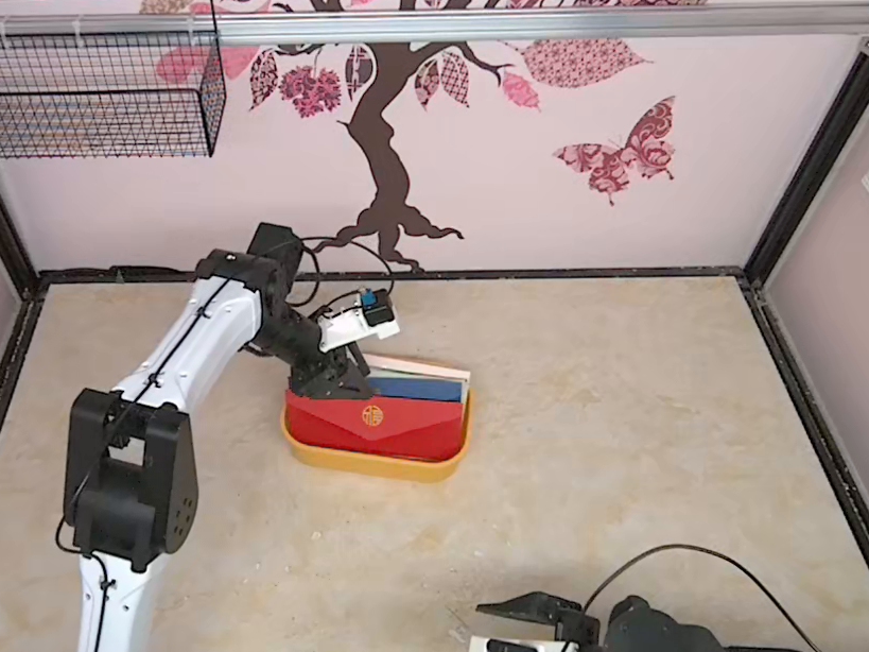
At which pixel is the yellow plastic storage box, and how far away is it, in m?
(323, 457), 0.964 m
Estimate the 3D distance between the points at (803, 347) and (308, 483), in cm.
77.7
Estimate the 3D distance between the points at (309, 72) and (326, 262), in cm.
31.8
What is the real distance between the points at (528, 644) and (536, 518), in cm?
40.4
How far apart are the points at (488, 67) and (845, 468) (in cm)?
73.7
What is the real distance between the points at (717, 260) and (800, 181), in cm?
18.6
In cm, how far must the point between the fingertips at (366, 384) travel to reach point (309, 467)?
14.1
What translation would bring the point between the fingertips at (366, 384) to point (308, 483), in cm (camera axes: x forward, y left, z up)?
5.1, 7.5, -13.1
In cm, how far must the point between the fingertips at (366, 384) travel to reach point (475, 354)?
25.2
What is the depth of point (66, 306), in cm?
122.0
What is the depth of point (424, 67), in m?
1.03
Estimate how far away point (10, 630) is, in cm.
88.4
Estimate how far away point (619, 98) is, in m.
1.05
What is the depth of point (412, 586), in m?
0.92
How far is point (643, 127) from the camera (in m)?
1.09
